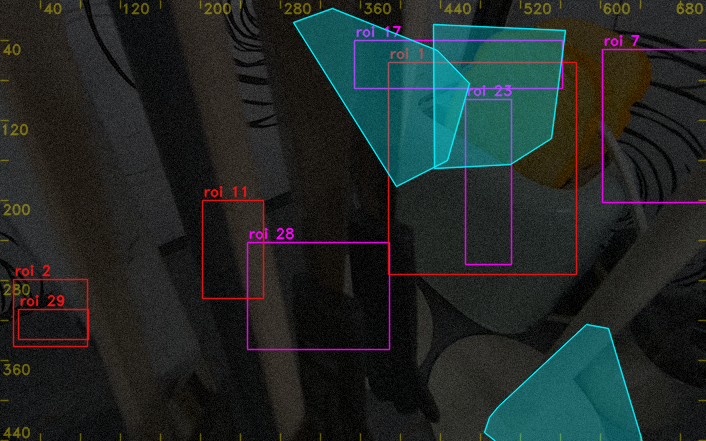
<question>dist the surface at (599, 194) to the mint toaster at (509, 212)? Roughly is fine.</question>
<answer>6cm</answer>
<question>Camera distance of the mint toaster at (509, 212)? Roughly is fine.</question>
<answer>34cm</answer>
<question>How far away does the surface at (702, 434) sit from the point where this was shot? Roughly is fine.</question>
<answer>41cm</answer>
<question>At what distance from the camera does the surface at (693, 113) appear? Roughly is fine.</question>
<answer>46cm</answer>
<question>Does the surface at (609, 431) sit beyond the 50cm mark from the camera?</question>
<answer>no</answer>
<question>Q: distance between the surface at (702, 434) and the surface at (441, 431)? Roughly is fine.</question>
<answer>21cm</answer>
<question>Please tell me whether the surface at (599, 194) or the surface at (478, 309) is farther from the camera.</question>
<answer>the surface at (478, 309)</answer>
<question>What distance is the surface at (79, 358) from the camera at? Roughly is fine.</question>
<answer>38cm</answer>
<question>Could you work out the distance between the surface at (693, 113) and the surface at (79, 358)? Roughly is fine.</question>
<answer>65cm</answer>
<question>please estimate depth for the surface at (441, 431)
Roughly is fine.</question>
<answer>38cm</answer>
